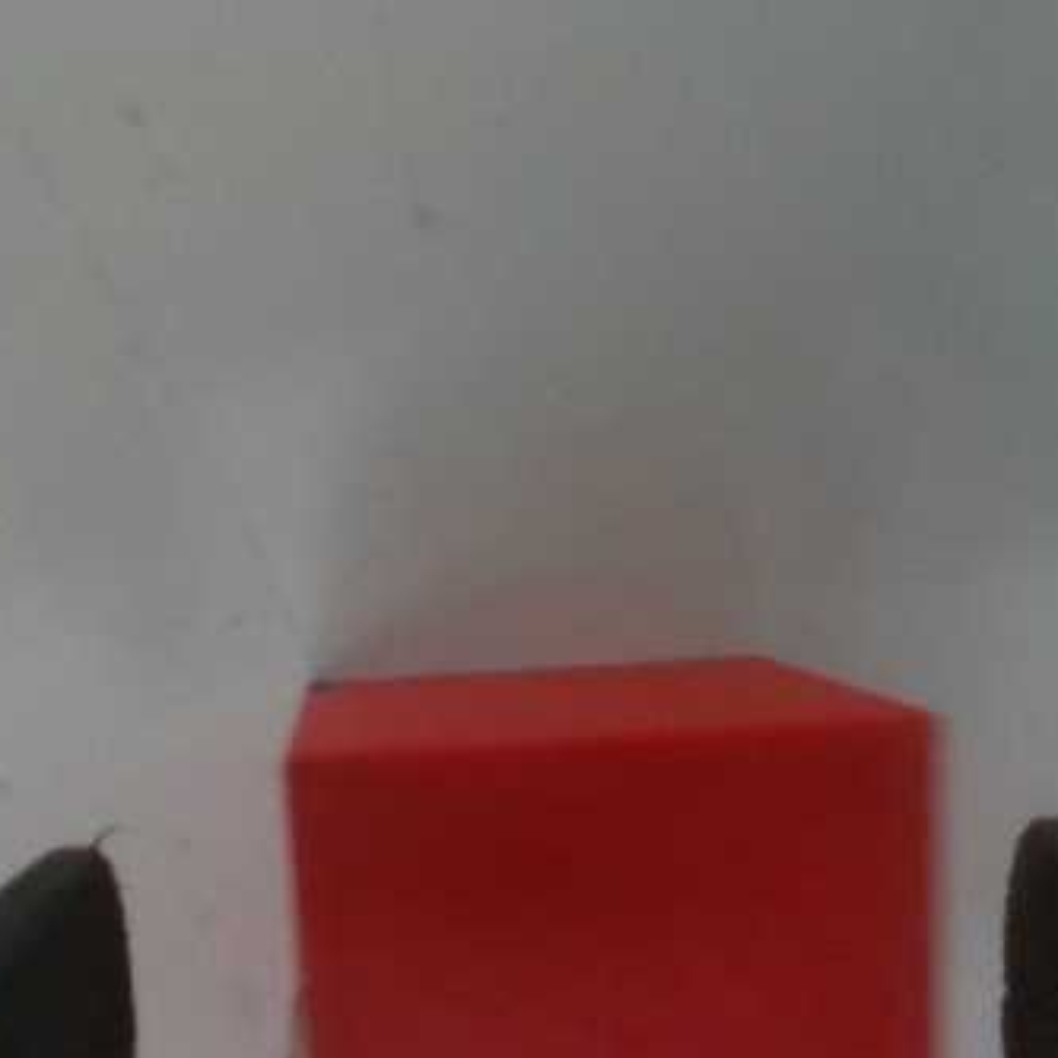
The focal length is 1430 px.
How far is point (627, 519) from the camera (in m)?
0.160
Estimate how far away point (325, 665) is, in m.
0.158
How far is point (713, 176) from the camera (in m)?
0.158
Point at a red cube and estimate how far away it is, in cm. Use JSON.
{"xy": [617, 843], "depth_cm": 11.7}
